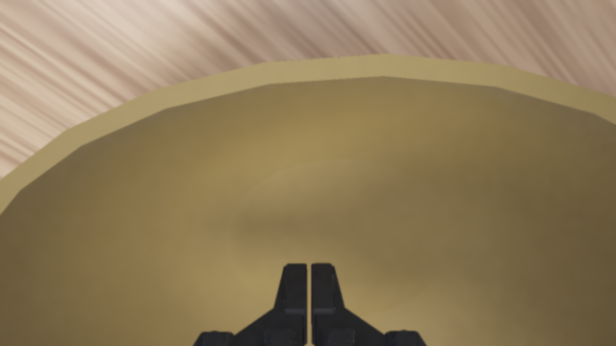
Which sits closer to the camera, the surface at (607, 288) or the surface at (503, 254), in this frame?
surface at (607, 288)
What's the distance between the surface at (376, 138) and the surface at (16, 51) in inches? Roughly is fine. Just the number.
4
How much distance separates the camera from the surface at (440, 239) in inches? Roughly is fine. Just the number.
6
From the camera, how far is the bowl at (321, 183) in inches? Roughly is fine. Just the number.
5
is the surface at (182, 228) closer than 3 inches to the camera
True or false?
false
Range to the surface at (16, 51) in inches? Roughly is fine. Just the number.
4
